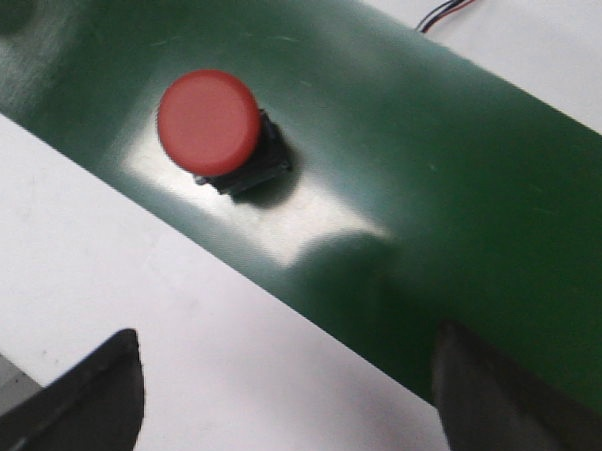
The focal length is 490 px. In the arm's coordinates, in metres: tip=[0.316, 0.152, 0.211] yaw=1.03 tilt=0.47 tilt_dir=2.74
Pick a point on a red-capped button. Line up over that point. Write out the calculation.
Red-capped button: pixel (209, 124)
Where the gripper would land: (314, 319)
Error right in the image: about -0.025 m
Error up in the image: about 0.065 m
Image right, in the arm's axes = (cos(yaw), sin(yaw)) = (cos(1.03), sin(1.03)) = (0.515, 0.857)
Image up, in the arm's axes = (-sin(yaw), cos(yaw)) = (-0.857, 0.515)
Move = error right * image right + error up * image up = -0.025 * (0.515, 0.857) + 0.065 * (-0.857, 0.515) = (-0.069, 0.012) m
New position = tip + move = (0.316, 0.152) + (-0.069, 0.012) = (0.247, 0.164) m
Length of the move = sqrt((-0.069)^2 + 0.012^2) = 0.070 m
Lined up before moving (within 0.02 m)? 0.070 >= 0.02, so no
